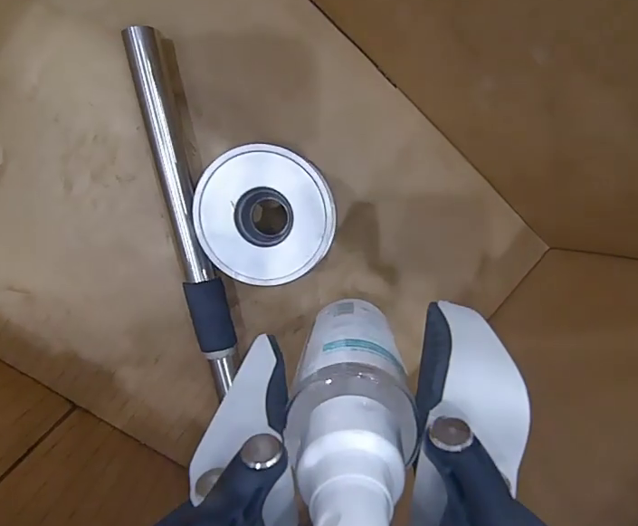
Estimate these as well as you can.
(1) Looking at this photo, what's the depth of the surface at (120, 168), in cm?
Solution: about 21.1 centimeters
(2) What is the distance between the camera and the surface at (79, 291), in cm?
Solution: about 21.7 centimeters
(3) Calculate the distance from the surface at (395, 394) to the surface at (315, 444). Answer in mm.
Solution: about 23 millimeters
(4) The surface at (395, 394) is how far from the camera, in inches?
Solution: about 3.6 inches
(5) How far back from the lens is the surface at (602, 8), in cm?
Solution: about 9.0 centimeters
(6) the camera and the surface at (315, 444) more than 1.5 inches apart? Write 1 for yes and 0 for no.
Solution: 1
